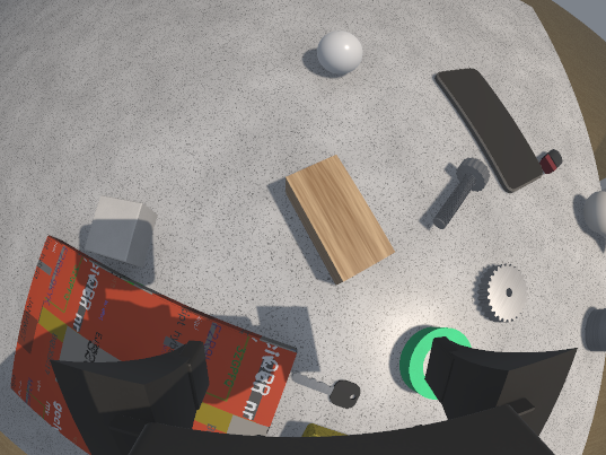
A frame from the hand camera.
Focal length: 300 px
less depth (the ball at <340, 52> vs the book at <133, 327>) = book
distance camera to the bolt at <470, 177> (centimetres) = 21.6
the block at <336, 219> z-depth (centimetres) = 18.9
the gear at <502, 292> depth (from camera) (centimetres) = 19.6
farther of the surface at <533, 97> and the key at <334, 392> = surface at <533, 97>
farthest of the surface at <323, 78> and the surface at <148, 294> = surface at <323, 78>
